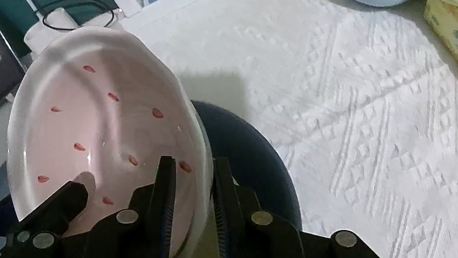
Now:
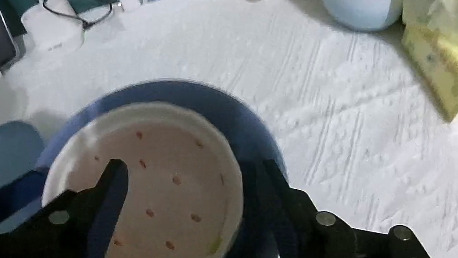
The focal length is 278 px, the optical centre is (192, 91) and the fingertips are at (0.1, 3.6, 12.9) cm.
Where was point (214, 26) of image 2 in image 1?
[220, 21]
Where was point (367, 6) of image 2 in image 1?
out of view
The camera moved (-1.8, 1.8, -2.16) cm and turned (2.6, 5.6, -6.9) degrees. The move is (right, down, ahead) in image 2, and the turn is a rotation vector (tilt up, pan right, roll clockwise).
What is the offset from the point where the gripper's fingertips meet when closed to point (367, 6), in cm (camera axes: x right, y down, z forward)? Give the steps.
Match in image 1: out of view, so can't triangulate
Depth by eye ≈ 23.8 cm
Right of the camera ≈ 18.3 cm
Down from the camera ≈ -8.9 cm
From the fingertips = (right, down, depth) - fingertips = (18.3, -8.9, 23.8) - (0.1, 3.6, 12.9) = (18.2, -12.5, 10.9) cm
Between the fingers? no
